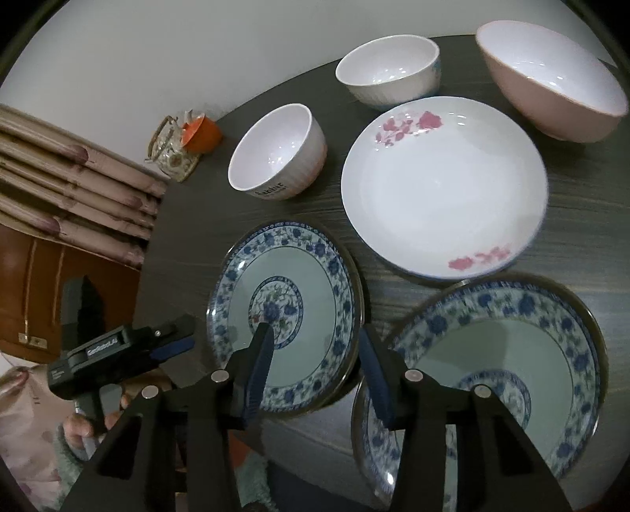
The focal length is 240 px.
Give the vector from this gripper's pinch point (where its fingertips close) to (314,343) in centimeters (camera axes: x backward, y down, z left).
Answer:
(-7.9, 3.1, 0.3)

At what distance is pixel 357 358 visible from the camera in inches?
7.14

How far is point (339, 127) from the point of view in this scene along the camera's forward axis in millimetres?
260

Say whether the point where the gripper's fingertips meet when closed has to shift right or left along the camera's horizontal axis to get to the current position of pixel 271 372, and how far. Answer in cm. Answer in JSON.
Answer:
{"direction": "left", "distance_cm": 4.6}

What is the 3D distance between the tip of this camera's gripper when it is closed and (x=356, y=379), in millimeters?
80

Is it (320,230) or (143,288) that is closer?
(320,230)

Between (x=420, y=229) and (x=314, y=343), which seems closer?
(x=420, y=229)

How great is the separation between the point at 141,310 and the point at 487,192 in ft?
2.17

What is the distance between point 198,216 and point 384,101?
0.35 metres

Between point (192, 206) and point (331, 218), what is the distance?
329 mm

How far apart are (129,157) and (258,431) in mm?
1052

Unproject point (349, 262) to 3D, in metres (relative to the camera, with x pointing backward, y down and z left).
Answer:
(-0.192, -0.004, -0.026)

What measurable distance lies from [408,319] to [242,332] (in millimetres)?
184

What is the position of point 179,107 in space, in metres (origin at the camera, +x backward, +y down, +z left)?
(-0.458, -0.419, 0.359)

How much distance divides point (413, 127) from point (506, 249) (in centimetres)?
14.4

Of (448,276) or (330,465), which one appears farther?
(330,465)

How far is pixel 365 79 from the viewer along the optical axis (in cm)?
21.6

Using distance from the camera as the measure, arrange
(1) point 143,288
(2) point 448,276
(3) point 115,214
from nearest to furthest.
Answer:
(2) point 448,276 → (1) point 143,288 → (3) point 115,214

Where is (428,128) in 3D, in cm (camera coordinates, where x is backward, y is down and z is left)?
(-18.6, -13.3, -10.8)

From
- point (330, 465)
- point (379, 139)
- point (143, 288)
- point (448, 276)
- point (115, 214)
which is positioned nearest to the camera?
point (448, 276)

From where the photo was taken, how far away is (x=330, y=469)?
0.16 metres

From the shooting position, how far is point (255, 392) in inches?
3.06

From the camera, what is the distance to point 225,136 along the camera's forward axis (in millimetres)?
439

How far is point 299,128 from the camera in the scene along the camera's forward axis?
24.5 cm

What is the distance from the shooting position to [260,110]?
15.33 inches

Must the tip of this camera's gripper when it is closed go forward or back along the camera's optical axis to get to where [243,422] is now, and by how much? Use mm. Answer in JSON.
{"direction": "back", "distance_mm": 67}

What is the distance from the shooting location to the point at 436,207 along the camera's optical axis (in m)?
0.17
